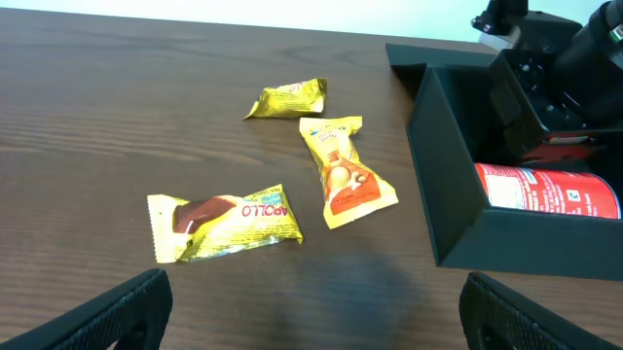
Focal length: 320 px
Measured from the camera, the point at (435, 285) is 23.9 centimetres away.
The point at (305, 304) appears at a camera distance of 22.3 centimetres.
Along the camera's viewing axis, the point at (493, 41) is 24.9 centimetres out.
The depth at the point at (562, 191) is 22.0 centimetres.
